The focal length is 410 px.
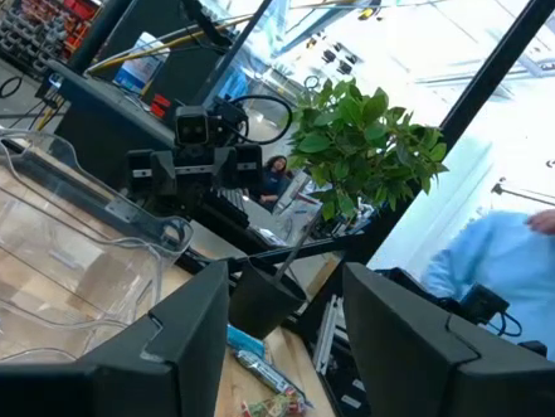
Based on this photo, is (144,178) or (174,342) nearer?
(174,342)

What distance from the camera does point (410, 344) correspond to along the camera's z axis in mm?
71

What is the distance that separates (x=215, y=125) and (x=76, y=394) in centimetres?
51.8

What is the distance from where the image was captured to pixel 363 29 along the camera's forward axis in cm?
303.5

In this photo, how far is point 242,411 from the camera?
381 mm

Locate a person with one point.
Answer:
[548,267]

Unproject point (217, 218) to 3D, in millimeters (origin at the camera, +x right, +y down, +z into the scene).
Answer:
(-110, 18, 733)

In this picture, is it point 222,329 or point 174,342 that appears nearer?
point 174,342

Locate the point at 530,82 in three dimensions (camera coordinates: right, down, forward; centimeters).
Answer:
(205.5, -102.8, 345.0)

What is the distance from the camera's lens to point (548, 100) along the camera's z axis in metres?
3.285

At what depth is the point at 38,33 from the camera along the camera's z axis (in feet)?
9.498

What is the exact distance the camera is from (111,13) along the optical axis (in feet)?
2.830

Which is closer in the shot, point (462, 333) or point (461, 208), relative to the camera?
point (462, 333)

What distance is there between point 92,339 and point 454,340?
1.100ft

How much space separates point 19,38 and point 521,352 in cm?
365.6

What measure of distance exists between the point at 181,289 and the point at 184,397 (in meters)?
0.030

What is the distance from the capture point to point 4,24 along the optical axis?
2.828m

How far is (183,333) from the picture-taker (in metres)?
0.065
